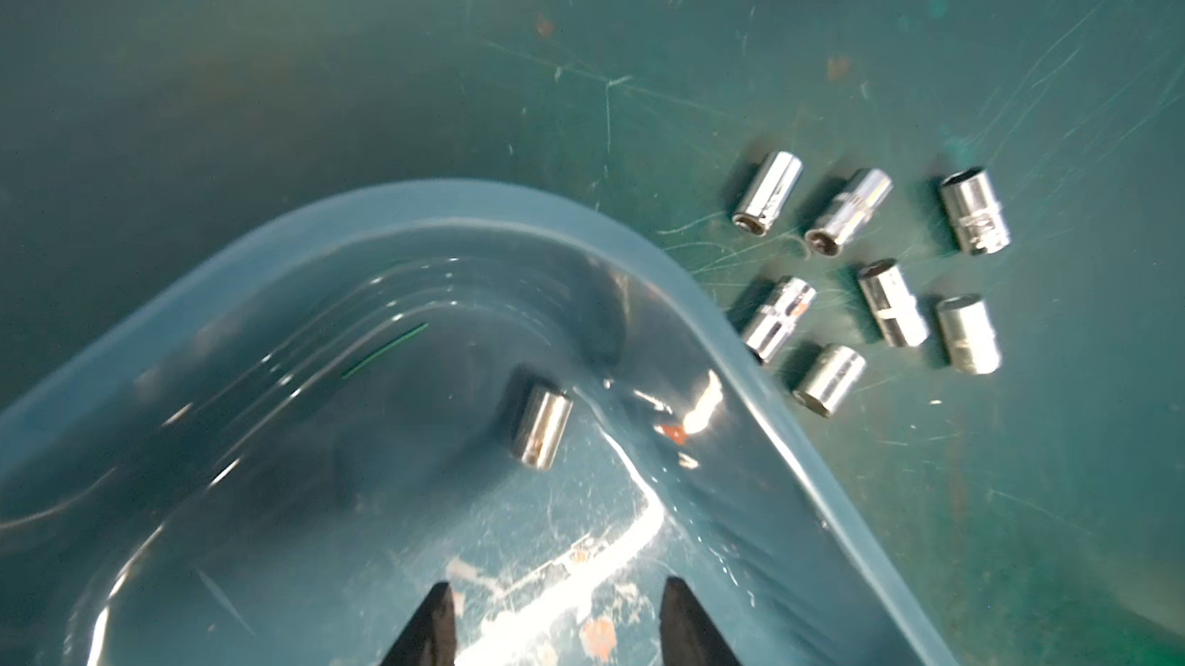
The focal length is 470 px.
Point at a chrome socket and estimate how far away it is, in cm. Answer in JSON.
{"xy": [540, 425], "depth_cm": 12.6}
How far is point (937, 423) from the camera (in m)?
0.165
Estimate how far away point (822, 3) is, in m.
0.143
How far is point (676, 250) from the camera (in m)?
0.137
